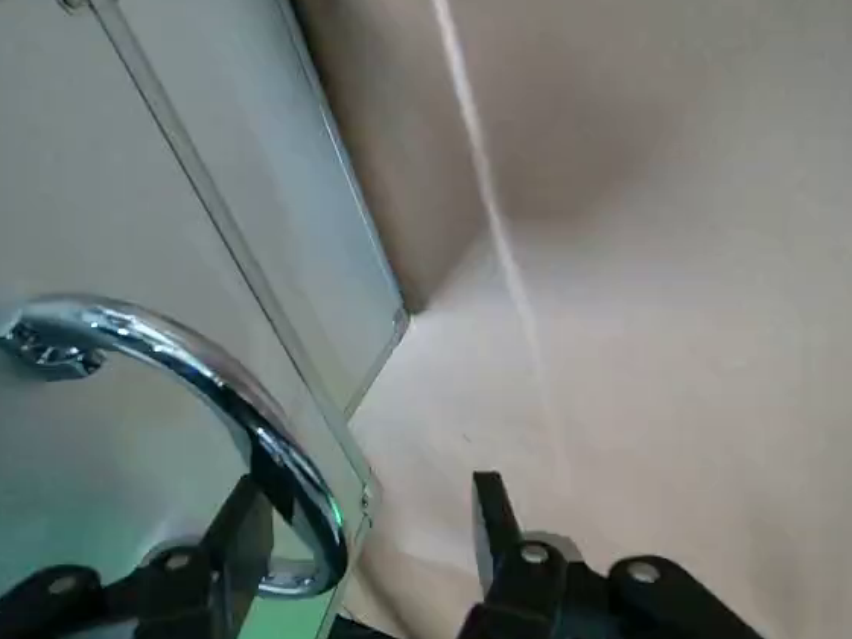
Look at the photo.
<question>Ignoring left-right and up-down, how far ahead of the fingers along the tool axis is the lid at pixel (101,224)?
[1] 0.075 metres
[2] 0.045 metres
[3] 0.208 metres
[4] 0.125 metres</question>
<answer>[2] 0.045 metres</answer>
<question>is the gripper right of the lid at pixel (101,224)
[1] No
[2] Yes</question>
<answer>[2] Yes</answer>
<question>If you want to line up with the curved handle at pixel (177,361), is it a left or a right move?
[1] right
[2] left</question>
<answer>[2] left</answer>
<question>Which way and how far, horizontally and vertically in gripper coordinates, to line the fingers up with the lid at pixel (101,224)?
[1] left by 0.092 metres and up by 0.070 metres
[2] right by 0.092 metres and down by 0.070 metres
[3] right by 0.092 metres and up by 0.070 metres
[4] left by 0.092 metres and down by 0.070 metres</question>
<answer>[1] left by 0.092 metres and up by 0.070 metres</answer>
